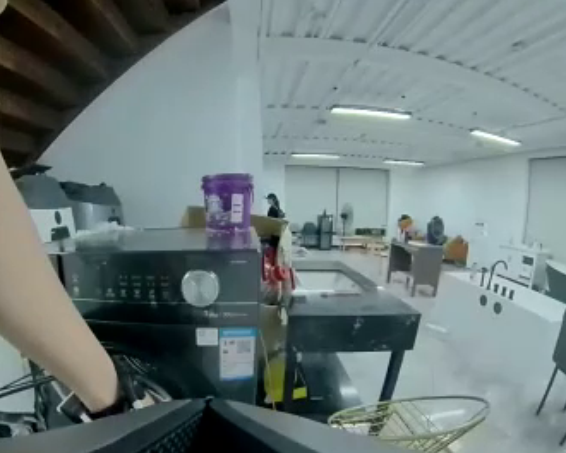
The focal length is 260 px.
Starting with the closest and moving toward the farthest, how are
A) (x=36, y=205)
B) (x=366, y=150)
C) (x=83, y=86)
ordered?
1. (x=36, y=205)
2. (x=83, y=86)
3. (x=366, y=150)

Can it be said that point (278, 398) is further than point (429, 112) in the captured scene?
No

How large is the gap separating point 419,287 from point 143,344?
436.5 centimetres

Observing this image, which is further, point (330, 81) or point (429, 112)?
point (429, 112)

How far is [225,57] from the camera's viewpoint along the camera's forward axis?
1.772 metres

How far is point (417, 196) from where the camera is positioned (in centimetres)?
590.8

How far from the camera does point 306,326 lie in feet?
2.916

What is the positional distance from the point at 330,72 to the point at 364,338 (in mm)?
3258

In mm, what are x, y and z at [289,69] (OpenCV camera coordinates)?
(149, -1921, 3105)

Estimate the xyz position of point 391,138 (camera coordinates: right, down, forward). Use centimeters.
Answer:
(224.5, -180.7, 538.5)

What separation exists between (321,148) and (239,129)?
4182 millimetres

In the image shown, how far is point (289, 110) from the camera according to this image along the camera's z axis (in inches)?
172.81

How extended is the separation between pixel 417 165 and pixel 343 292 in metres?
5.764

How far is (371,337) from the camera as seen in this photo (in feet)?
3.018

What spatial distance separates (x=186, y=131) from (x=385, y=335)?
1.714 m

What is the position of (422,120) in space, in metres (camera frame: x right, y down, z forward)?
(2.513, -1.885, 4.557)

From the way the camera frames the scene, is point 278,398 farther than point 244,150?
No

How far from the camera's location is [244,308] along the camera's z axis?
43.6 centimetres

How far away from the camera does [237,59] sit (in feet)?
6.155

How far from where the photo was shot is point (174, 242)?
1.615ft

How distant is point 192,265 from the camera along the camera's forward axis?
0.412 metres

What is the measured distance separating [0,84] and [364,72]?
3572 mm

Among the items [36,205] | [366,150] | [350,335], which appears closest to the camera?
[36,205]
